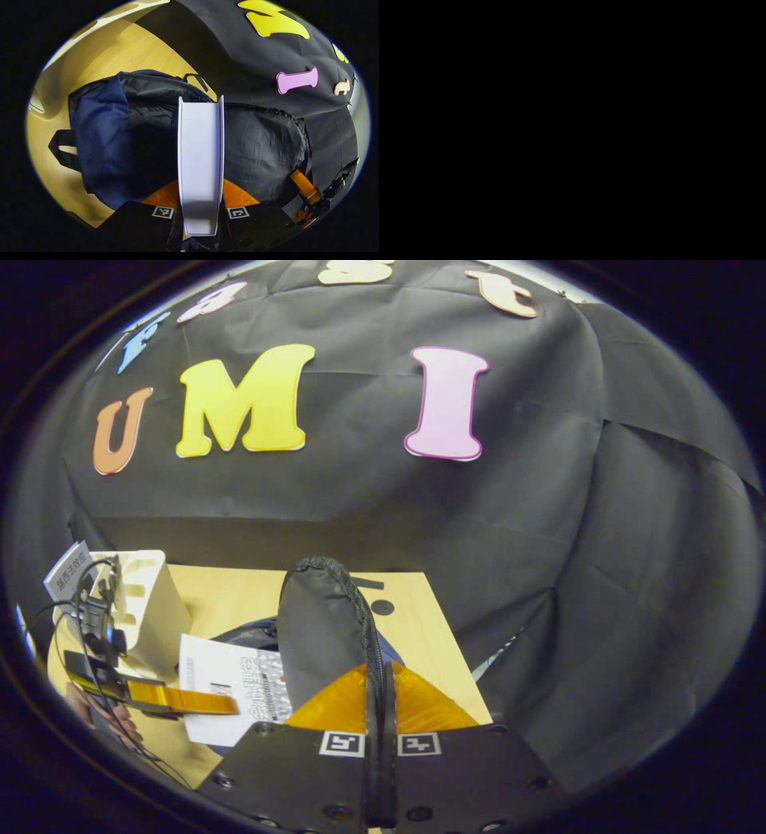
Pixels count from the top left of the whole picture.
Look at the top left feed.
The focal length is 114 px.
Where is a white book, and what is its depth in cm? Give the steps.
Pixel: (201, 144)
Edges: (177, 166), (223, 166)
Size in the image = 223 - 177 = 46 px
Real size: about 4.1 cm
Distance from the camera = focal length * real size / size in the image = 114 * 4.1 / 46 = 10.2 cm
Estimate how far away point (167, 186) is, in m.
0.11
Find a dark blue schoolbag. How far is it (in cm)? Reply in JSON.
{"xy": [103, 133], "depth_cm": 12.5}
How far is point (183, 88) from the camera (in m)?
0.22
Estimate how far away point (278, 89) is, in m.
0.46
